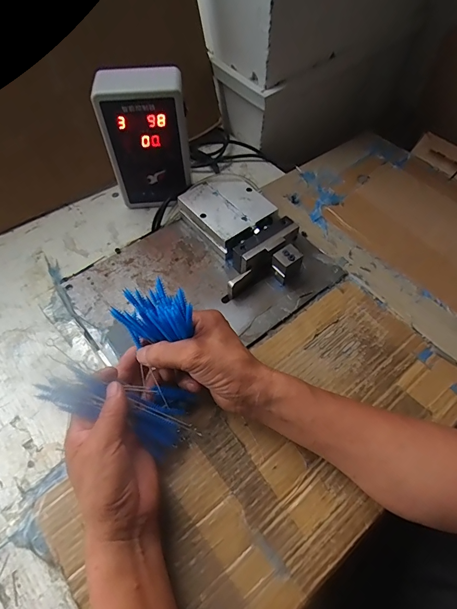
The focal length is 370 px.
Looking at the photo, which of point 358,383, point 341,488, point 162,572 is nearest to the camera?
point 162,572

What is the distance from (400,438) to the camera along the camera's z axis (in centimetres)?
32.8

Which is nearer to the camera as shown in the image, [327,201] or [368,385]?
[368,385]

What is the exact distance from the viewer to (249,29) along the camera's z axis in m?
0.53

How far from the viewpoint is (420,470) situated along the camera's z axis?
317 millimetres

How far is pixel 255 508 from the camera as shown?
355mm

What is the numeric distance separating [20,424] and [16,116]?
0.42m

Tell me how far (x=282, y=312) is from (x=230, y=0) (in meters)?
0.45

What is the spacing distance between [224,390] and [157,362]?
0.07 meters

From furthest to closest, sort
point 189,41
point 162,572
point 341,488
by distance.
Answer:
point 189,41, point 341,488, point 162,572

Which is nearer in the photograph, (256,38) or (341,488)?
(341,488)

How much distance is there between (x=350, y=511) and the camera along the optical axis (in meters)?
0.35

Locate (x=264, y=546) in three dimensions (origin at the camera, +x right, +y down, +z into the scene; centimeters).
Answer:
(3.3, 22.2, 33.8)

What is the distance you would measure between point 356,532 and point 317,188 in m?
0.48

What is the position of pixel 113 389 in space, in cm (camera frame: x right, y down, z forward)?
(-10.7, 8.0, 34.6)

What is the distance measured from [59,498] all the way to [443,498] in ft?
1.15

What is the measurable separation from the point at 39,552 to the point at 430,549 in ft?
1.37

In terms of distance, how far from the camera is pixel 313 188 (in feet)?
1.98

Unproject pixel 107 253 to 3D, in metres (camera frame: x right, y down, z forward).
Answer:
(-0.177, -0.075, 0.539)

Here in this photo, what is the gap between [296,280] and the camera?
495 millimetres

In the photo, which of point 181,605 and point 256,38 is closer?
point 181,605

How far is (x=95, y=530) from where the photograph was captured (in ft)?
0.96

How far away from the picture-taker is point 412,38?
2.351ft
